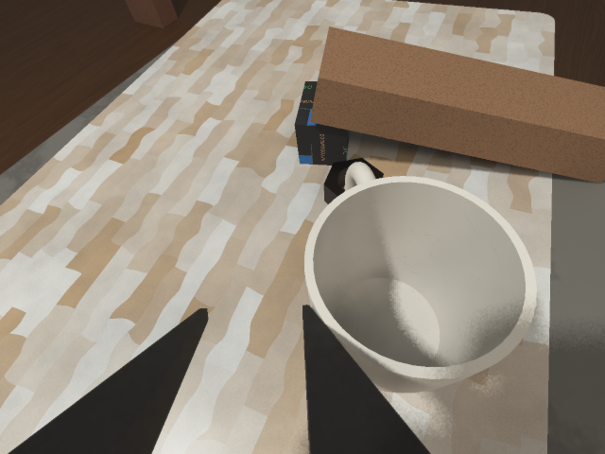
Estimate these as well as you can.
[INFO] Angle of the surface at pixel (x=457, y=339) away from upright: 8°
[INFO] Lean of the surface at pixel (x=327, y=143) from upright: 0°
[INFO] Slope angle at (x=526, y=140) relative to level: 90°
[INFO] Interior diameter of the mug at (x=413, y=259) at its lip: 76 mm
